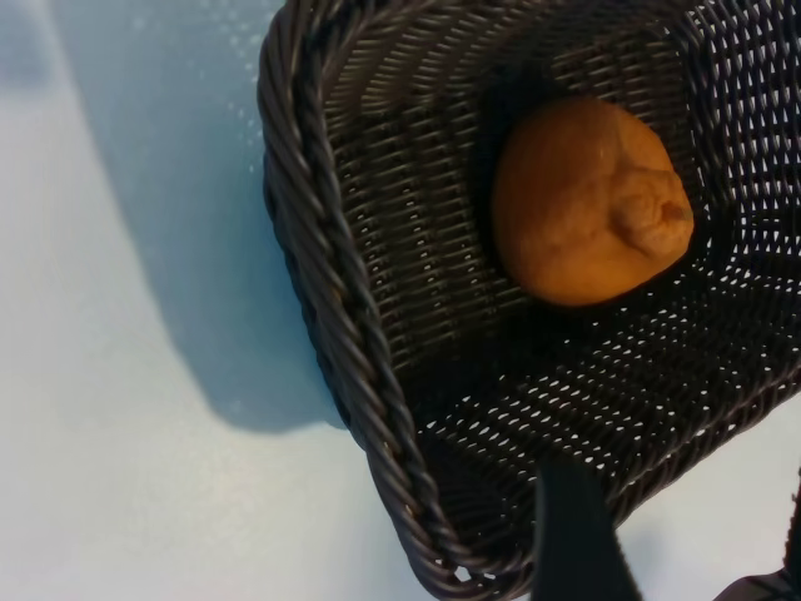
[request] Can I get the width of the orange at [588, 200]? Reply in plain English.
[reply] Around 77mm across.
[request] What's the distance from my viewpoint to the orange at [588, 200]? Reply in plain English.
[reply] I'd estimate 253mm.
